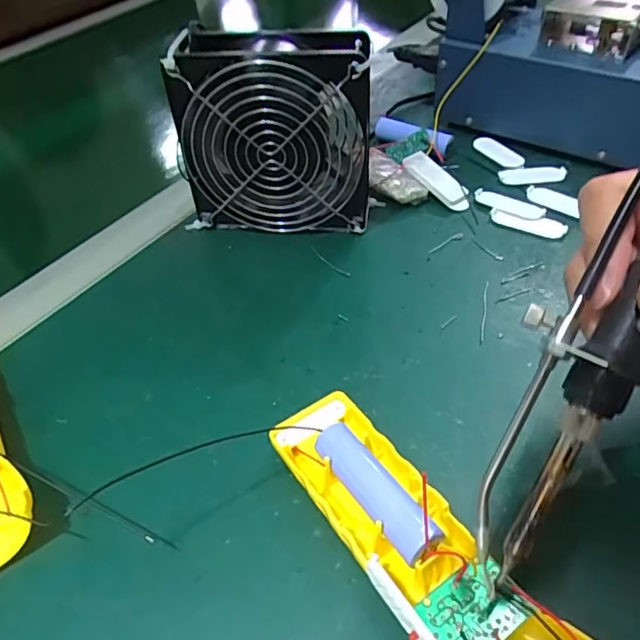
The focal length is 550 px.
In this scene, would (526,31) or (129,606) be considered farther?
(526,31)

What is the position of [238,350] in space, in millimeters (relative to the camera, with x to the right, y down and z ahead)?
(-47, 17, 317)

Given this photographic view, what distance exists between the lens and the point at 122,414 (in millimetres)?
293

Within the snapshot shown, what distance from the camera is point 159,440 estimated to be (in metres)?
0.279

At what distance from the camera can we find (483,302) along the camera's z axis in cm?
33.0

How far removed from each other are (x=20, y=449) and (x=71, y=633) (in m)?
0.099

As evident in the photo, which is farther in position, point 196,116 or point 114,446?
point 196,116

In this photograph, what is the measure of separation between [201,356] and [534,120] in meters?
0.323

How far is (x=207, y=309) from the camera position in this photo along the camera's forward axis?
13.37 inches

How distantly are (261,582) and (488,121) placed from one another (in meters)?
0.402

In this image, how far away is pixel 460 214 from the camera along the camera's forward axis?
15.45 inches

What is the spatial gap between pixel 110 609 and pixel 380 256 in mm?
251

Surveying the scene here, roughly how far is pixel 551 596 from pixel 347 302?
0.185 metres

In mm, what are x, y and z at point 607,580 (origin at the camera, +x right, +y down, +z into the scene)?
(119, 107, 227)

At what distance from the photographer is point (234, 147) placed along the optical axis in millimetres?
345

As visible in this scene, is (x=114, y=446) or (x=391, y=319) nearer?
(x=114, y=446)

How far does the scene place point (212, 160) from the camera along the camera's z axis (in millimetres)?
353

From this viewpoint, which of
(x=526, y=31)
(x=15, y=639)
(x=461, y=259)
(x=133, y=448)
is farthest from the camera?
(x=526, y=31)

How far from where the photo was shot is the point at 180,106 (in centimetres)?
33.2

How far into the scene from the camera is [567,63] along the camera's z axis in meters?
0.390

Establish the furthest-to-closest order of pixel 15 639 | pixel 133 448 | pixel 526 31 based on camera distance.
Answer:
pixel 526 31 → pixel 133 448 → pixel 15 639

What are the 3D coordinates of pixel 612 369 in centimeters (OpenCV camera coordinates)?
(9.3, 1.6, 17.5)

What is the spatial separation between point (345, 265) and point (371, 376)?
9.3 centimetres
